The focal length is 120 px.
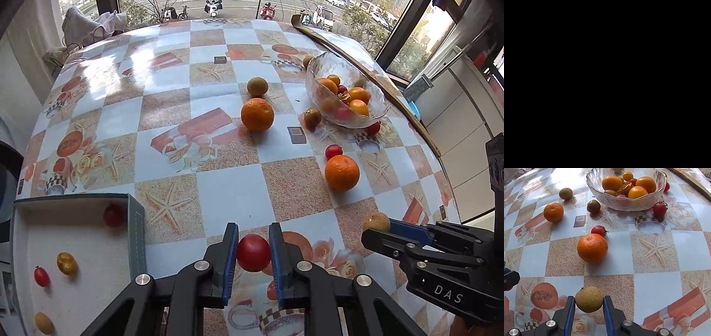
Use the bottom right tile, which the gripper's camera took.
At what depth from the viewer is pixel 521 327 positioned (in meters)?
0.14

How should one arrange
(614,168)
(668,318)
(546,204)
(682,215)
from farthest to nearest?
(546,204), (614,168), (682,215), (668,318)

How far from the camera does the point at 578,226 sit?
0.20m

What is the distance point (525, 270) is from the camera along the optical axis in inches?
7.18

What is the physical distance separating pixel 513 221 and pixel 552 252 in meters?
0.18

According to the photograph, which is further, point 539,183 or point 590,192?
point 539,183

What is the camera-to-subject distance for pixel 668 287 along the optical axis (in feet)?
0.46

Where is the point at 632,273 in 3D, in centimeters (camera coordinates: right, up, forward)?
(3.2, -2.7, 15.5)

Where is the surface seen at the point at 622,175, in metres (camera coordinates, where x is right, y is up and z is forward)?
(0.037, 0.161, 0.225)

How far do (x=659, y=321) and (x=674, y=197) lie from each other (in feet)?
0.70

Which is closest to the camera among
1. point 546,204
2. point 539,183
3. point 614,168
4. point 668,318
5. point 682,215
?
point 668,318

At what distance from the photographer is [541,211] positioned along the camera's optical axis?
23.6cm

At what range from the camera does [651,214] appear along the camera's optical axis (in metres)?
0.19

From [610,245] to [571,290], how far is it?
0.272 ft

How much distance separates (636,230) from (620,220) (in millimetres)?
30

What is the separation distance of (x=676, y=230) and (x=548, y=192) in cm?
29.0

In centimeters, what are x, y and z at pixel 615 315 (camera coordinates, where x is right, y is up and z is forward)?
(0.7, -4.6, 8.4)

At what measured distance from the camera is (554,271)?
17.3 centimetres

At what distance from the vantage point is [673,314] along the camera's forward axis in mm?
126

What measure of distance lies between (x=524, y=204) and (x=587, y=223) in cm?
22.0

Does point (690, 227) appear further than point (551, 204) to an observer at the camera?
No

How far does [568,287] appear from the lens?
16.0 cm

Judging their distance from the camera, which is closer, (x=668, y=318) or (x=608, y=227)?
(x=668, y=318)
